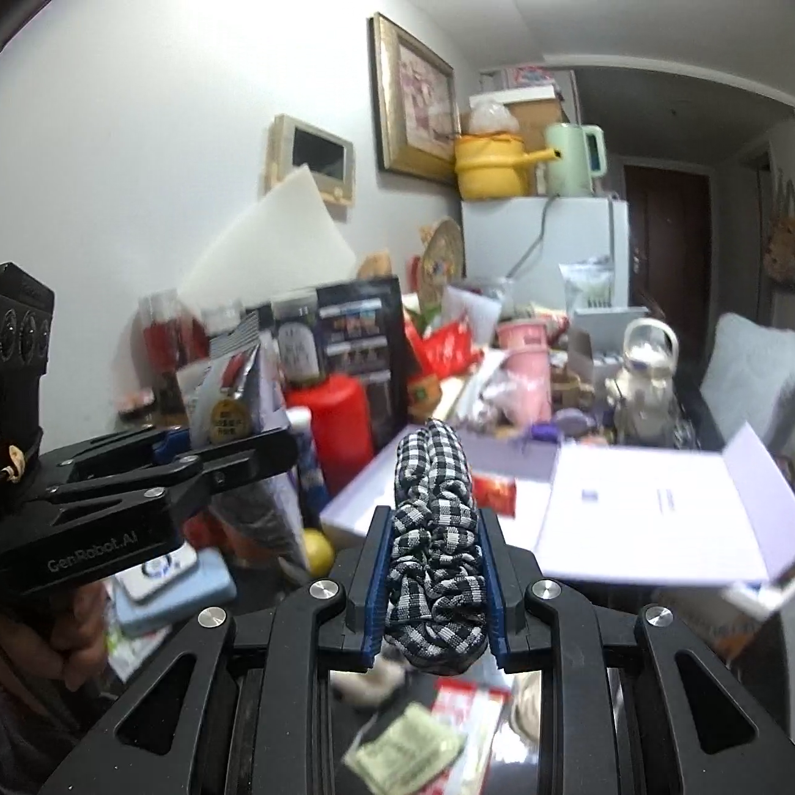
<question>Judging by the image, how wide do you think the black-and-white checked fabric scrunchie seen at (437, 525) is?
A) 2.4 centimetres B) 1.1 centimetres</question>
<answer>A</answer>
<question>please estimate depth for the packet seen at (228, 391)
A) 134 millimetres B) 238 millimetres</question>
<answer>A</answer>
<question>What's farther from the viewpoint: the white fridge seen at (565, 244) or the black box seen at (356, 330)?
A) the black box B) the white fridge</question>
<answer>B</answer>
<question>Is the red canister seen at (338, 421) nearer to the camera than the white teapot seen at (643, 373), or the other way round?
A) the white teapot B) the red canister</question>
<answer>B</answer>
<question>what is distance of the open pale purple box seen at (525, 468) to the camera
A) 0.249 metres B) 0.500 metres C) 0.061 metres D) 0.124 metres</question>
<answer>B</answer>
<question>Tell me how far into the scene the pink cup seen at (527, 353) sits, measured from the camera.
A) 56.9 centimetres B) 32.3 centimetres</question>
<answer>A</answer>
